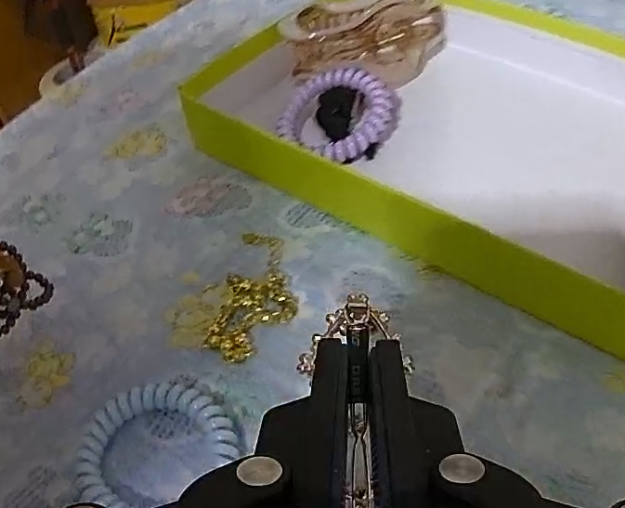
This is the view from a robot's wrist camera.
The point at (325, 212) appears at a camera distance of 9.0 in.
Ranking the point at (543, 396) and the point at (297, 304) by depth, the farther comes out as the point at (297, 304).
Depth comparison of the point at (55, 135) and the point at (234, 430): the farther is the point at (55, 135).
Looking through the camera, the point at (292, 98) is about 10.2 in away.
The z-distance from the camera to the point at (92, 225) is 9.5 in.
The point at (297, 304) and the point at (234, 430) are 2.1 in apart.
